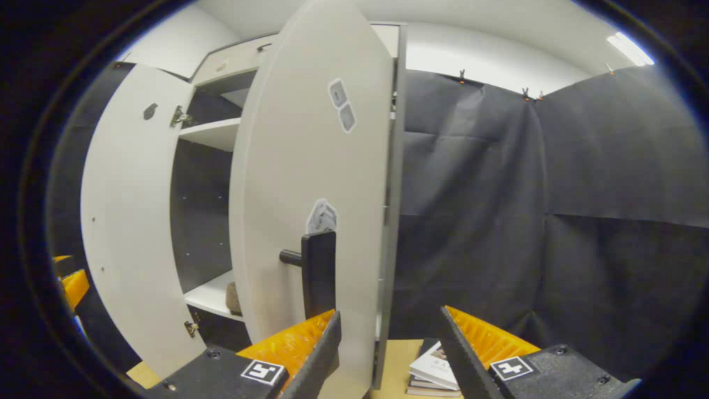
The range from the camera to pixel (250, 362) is six centimetres.
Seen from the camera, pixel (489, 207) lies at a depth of eighty-six centimetres.
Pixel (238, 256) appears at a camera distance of thirteen centimetres.
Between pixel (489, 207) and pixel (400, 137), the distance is seventy-five centimetres.
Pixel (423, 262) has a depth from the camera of ninety centimetres.
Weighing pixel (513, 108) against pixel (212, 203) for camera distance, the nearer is pixel (212, 203).
